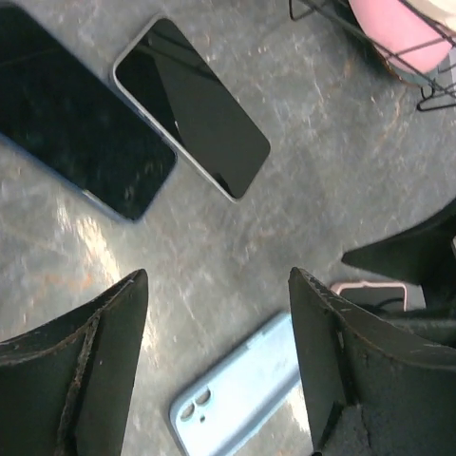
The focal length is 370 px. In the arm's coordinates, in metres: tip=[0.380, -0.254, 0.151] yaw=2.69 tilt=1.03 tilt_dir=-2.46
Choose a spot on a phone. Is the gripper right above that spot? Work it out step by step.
Phone: pixel (6, 71)
Spot straight below the gripper: (106, 258)
Gap right in the image ≈ -0.064 m
Gap up in the image ≈ 0.111 m
Image right, in the arm's axes = (cos(yaw), sin(yaw)) = (cos(2.69), sin(2.69)) = (-0.900, 0.436)
Image up, in the arm's axes = (-sin(yaw), cos(yaw)) = (-0.436, -0.900)
Move = gap right × image right + gap up × image up = -0.064 × (-0.900, 0.436) + 0.111 × (-0.436, -0.900) = (0.009, -0.128) m
Goal = tip + move = (0.380, -0.254) + (0.009, -0.128) = (0.389, -0.382) m
Distance to move = √(0.009² + (-0.128)²) = 0.128 m
Lined up (within 0.02 m)? 0.128 ≥ 0.02, so no
